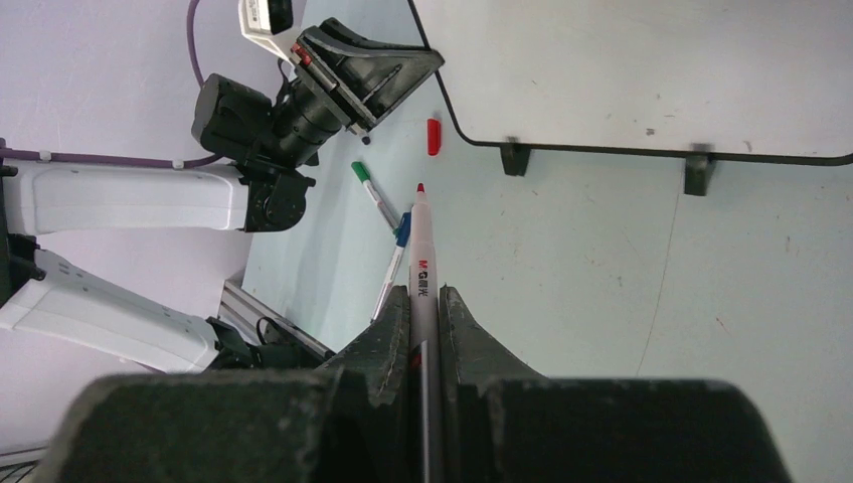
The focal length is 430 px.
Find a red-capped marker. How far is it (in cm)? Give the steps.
Location: (434, 125)
Opposite edges: (433, 119), (435, 155)
Size in the image = √((435 − 433)² + (155 − 119)²) = 36 px
Real size ≈ 4.2 cm
Distance from the camera = focal length × real size ÷ size in the image = 430 × 4.2 ÷ 36 = 50.2 cm
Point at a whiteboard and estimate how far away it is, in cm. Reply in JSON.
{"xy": [612, 75], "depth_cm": 28.5}
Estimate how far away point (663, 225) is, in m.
0.316
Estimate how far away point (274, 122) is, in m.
0.430
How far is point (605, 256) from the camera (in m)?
0.342
